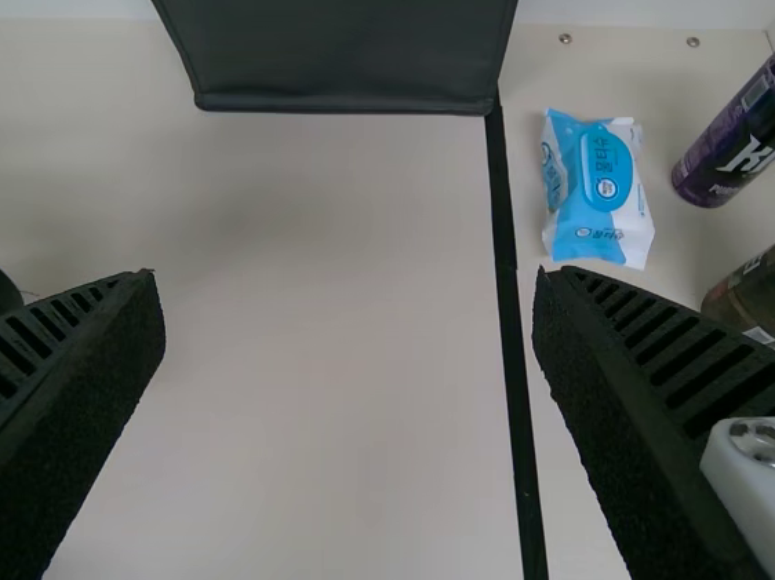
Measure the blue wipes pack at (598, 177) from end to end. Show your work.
True span ~ 12.2 cm
Opposite edges: (598, 120), (598, 258)
Span in the image = 258 - 120 = 138 px
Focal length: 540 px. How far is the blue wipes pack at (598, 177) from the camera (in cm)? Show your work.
Distance = focal length * true span / span in the image = 540 * 12.2 / 138 = 47.7 cm
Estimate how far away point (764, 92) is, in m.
0.388
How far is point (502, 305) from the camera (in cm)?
45.9
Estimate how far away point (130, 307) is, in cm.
9.9
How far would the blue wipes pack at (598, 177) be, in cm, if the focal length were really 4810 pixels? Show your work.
Distance = focal length * true span / span in the image = 4810 * 12.2 / 138 = 425.2 cm
